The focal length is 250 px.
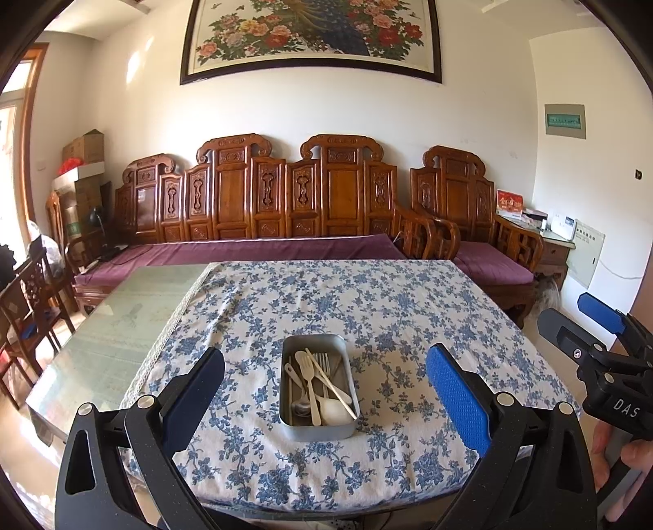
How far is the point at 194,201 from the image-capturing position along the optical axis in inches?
57.59

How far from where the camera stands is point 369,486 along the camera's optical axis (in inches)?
10.39

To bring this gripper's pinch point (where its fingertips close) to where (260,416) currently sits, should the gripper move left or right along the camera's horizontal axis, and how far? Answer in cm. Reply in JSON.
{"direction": "left", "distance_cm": 11.0}

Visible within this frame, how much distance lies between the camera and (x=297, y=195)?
1.492m

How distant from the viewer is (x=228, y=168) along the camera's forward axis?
1421 mm

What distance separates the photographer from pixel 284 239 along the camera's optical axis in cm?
150.1

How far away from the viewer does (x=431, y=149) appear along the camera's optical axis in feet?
4.669

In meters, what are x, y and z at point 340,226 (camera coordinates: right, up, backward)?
(0.091, 0.321, -1.546)

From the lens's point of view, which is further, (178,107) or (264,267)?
(178,107)

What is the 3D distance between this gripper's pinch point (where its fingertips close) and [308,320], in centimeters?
50.3

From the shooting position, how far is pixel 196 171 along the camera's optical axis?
4.646ft

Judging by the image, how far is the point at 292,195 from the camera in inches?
58.66

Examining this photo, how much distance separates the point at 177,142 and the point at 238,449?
184.0cm

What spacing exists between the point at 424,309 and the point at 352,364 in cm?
29.9

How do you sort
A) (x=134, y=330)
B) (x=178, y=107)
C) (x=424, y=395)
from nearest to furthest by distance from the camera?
(x=424, y=395) → (x=134, y=330) → (x=178, y=107)

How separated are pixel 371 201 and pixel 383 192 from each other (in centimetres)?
10.1

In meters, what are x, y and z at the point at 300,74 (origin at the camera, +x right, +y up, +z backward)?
(-0.166, 1.306, -1.216)

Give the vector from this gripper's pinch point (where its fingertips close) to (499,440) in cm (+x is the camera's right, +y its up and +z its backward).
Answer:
(5.0, -1.2, 8.3)

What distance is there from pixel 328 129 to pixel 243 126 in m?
0.558

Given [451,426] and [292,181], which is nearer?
[451,426]

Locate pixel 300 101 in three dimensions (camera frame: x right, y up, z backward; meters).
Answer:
(-0.159, 1.119, -1.308)

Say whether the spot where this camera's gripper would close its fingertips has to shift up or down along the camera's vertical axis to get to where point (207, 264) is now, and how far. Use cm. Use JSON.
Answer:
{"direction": "up", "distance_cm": 8.4}

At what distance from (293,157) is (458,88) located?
4.384 feet

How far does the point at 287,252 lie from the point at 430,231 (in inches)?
28.57

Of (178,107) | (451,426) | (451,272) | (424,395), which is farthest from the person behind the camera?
(178,107)

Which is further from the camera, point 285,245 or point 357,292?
point 285,245

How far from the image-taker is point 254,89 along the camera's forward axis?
1.243 m
